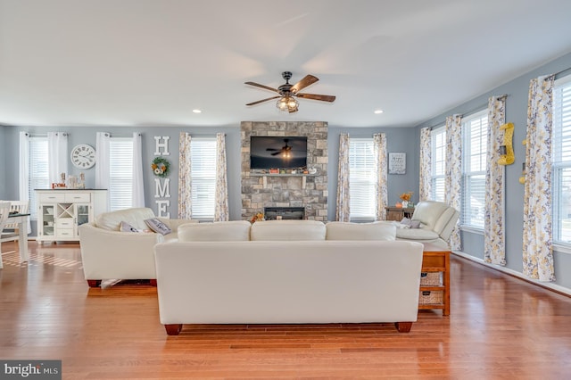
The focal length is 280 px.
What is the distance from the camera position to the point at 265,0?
89.5 inches

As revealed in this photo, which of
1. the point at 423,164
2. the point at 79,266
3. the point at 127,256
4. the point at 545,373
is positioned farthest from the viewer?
the point at 423,164

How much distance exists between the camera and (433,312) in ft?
9.11

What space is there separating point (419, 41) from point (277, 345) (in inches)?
127

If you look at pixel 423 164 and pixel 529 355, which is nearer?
pixel 529 355

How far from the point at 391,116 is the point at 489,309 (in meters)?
4.28

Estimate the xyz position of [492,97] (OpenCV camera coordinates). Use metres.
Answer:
(3.15, -1.41, 4.30)

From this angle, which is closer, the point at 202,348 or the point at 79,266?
the point at 202,348

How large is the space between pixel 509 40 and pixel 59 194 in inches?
318

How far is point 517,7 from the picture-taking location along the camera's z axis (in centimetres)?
238

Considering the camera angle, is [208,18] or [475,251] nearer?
[208,18]

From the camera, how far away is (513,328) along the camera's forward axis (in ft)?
8.02

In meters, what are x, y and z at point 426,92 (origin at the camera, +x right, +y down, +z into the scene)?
(2.30, -1.59, 4.58)

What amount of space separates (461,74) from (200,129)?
5.56 metres

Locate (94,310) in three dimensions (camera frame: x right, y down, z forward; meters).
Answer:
(-1.94, 1.22, 2.86)

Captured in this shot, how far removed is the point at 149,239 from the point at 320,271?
2.38 metres

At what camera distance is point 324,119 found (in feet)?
21.0

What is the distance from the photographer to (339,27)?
2.66 m

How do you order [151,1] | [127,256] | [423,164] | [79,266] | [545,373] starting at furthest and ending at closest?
1. [423,164]
2. [79,266]
3. [127,256]
4. [151,1]
5. [545,373]

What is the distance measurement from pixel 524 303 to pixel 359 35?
329 cm

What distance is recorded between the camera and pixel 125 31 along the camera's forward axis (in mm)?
2734

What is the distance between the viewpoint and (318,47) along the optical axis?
305 cm

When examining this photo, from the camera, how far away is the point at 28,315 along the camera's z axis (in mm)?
2736
